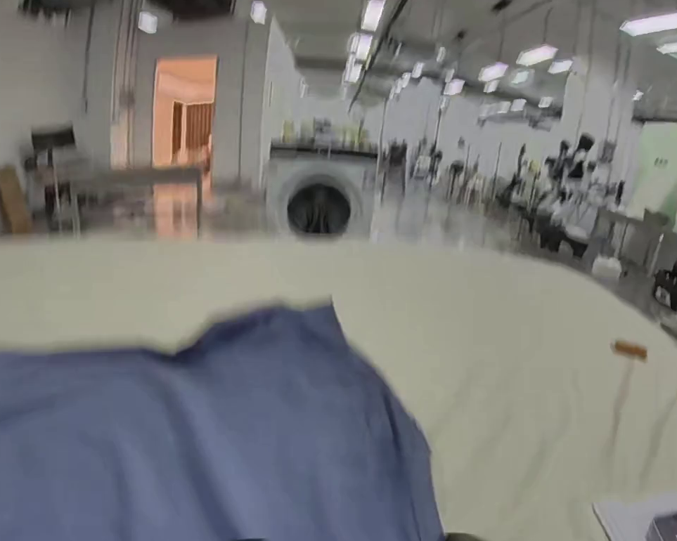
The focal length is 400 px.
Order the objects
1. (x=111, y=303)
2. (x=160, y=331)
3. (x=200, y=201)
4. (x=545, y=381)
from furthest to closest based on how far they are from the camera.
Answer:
(x=200, y=201), (x=111, y=303), (x=160, y=331), (x=545, y=381)

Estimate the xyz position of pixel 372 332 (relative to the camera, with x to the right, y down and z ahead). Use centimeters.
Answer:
(4.8, 8.6, 55.1)

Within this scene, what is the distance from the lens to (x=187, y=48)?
19.895 feet

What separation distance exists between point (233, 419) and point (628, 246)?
6414 millimetres

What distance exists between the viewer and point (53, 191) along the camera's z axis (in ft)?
16.31

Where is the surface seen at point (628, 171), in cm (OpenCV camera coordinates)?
(492.8, -204.9, 575.6)

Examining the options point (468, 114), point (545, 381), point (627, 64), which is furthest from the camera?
point (468, 114)

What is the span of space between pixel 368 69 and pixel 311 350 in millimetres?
8481

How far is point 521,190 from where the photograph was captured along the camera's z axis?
794.4 cm

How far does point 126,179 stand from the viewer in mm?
1842

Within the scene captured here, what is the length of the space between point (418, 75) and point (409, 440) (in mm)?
8632

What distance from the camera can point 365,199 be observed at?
2.17 meters

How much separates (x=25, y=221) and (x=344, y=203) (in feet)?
15.84

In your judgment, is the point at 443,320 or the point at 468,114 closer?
the point at 443,320

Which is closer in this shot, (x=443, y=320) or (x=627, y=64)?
(x=443, y=320)

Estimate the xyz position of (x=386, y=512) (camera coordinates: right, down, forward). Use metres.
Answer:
(0.036, 0.181, 0.261)

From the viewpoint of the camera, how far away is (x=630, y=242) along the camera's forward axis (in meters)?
4.96

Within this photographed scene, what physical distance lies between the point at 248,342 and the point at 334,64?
8.55 metres

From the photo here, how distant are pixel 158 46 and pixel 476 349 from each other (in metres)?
7.59

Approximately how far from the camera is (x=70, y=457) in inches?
11.16

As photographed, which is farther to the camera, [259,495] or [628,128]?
[628,128]

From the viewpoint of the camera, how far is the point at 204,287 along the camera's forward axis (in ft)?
2.22

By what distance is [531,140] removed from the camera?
7651 millimetres
